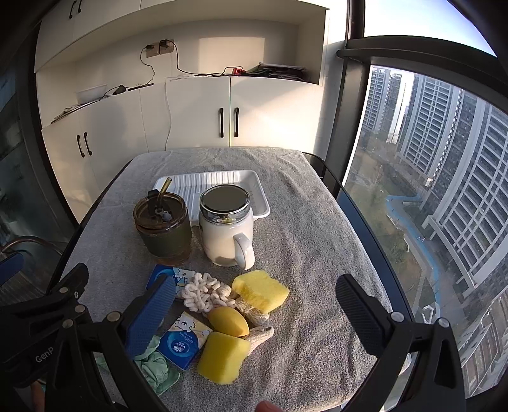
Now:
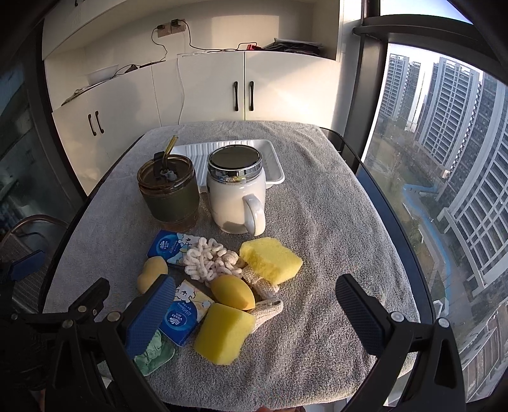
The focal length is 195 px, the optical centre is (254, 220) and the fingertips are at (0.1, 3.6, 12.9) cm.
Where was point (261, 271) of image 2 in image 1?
[252, 302]
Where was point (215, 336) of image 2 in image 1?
[215, 360]
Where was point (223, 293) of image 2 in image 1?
[220, 322]
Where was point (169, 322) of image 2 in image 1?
[173, 350]
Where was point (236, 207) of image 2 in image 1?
[227, 245]
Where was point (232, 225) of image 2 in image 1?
[223, 259]
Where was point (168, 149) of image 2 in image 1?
[162, 188]
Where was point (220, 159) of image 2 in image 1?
[212, 202]
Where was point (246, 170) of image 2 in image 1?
[236, 213]
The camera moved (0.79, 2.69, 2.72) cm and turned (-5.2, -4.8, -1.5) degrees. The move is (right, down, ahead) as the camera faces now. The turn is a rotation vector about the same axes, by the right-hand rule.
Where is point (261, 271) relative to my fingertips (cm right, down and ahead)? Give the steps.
In image 1: (252, 302)
Lens distortion: too large to triangulate
Depth ≈ 23.0 cm
Right of the camera ≈ 0.8 cm
Down from the camera ≈ 6.2 cm
From the fingertips = (right, down, depth) - fingertips = (0.8, 6.2, 23.0) - (0.1, 3.6, 12.9) = (0.7, 2.6, 10.1) cm
Between the fingers? no
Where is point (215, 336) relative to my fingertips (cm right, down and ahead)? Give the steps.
In image 1: (215, 360)
Lens distortion: too large to triangulate
Depth ≈ 17.0 cm
Right of the camera ≈ -4.0 cm
Down from the camera ≈ 11.8 cm
From the fingertips = (right, down, depth) - fingertips = (-4.0, 11.8, 17.0) - (0.1, 3.6, 12.9) = (-4.1, 8.2, 4.1) cm
Between the fingers? no
